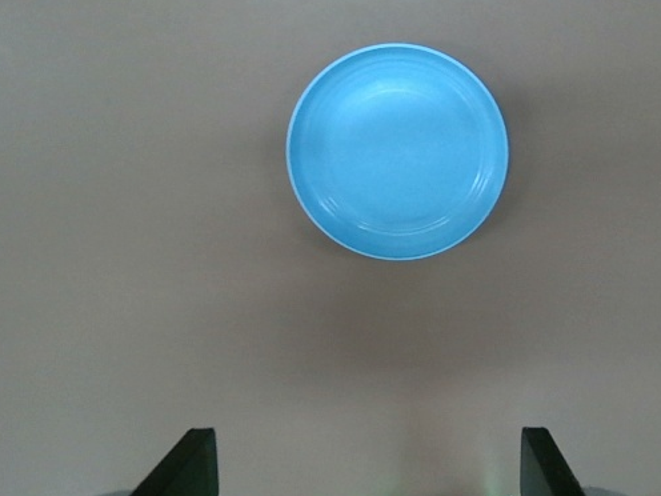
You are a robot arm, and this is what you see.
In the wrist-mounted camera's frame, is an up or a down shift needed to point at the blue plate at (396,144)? Up.
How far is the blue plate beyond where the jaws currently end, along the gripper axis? Approximately 323 mm.
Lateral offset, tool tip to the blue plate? 4 mm to the right.
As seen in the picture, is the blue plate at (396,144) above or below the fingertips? Above.
